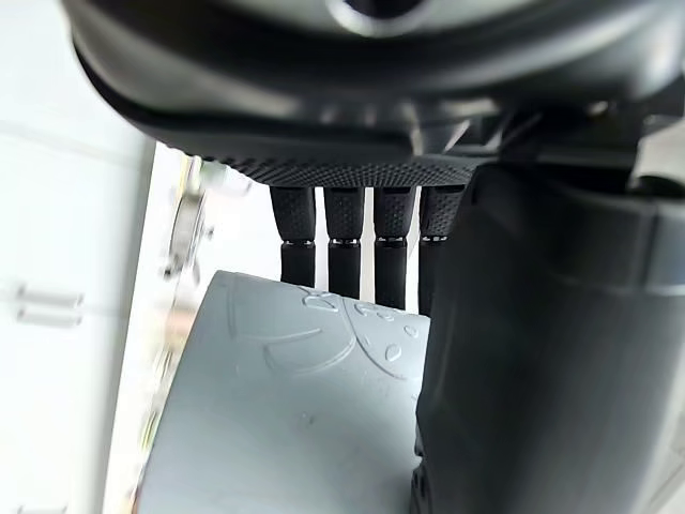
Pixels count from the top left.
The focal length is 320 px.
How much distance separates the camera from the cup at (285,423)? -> 7.6 centimeters.
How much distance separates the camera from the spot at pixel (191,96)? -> 4.8 centimeters.
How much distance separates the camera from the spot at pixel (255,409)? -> 7.7 centimeters.
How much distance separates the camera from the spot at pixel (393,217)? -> 13.9 centimeters.
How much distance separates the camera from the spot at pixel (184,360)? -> 7.9 centimeters.
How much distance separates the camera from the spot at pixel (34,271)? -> 74.4 centimeters.
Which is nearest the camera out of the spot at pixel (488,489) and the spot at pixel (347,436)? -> The spot at pixel (488,489) is closer.
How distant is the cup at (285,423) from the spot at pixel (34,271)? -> Straight line: 100.1 centimeters.
